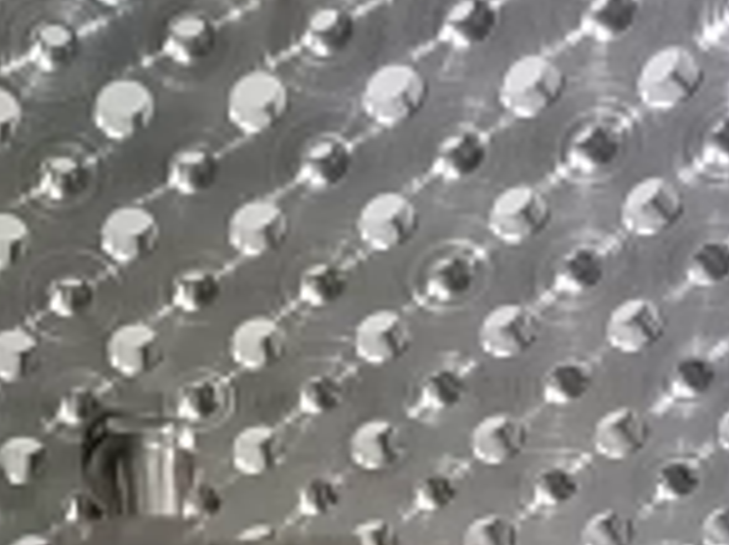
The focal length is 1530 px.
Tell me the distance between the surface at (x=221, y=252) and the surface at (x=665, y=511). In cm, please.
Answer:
about 9.4 cm
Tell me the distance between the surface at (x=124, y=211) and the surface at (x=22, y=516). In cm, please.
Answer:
about 6.1 cm
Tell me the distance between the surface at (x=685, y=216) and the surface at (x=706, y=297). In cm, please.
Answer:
about 1.5 cm
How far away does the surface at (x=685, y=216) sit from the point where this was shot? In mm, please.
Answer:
about 260 mm
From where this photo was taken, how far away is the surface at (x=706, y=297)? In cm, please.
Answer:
about 26.7 cm
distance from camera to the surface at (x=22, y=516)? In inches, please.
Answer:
about 10.5 in
